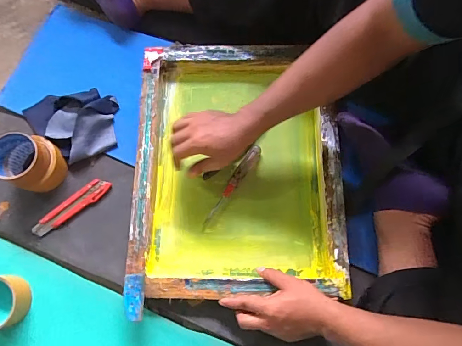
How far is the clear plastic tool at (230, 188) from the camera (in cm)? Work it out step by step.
Edge pixels: (260, 147), (202, 228)
Actual span across the line of sight ≈ 18.0 cm
Apparent span = √((260 - 202)² + (228 - 147)²) = 100 px
Focal length ≈ 350 px
Distance from the camera = focal length × actual span / apparent span = 350 × 18.0 / 100 = 63.0 cm
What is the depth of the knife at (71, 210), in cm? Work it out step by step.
Edge pixels: (32, 232), (108, 181)
Actual span across the line of sight ≈ 16.4 cm
Apparent span = √((108 - 32)² + (232 - 181)²) = 92 px
Distance from the camera = focal length × actual span / apparent span = 350 × 16.4 / 92 = 62.4 cm
